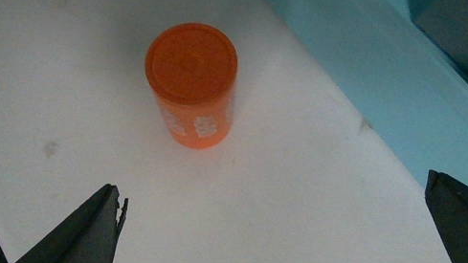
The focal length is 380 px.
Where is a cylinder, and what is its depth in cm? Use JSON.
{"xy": [192, 86], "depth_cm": 18.2}
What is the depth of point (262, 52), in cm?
28.0
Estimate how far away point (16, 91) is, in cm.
26.0
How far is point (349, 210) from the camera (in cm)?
24.1
